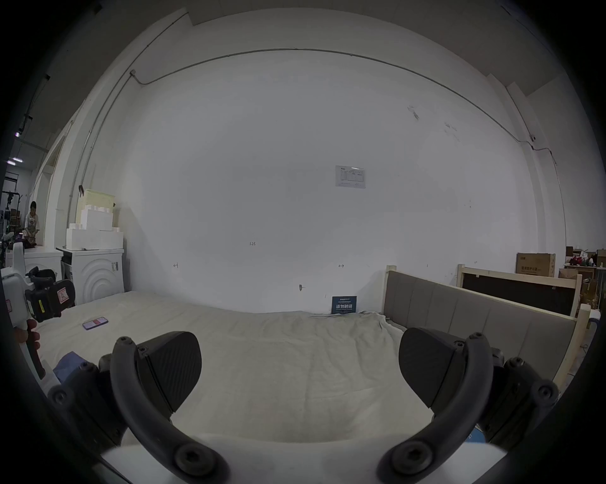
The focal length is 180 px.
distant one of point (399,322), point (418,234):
point (418,234)
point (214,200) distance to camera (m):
1.18
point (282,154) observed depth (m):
1.20
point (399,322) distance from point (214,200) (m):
1.44
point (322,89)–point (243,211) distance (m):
1.30
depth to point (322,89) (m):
1.22
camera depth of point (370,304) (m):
1.20
